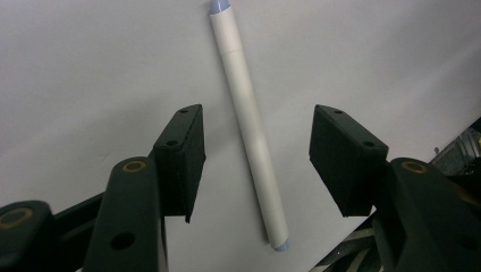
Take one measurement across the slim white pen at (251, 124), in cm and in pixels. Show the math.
Real size ≈ 1.1 cm
Opposite edges: (241, 127), (260, 122)
Apparent size = √((260 − 241)² + (127 − 122)²) = 20 px
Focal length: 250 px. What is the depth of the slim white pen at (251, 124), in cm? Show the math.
Depth = focal length × real size ÷ apparent size = 250 × 1.1 ÷ 20 = 13.8 cm
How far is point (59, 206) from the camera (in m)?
0.126
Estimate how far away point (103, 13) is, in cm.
12.3
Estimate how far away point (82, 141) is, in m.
0.126
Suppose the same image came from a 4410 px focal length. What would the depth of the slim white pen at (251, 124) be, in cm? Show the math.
Depth = focal length × real size ÷ apparent size = 4410 × 1.1 ÷ 20 = 242.6 cm
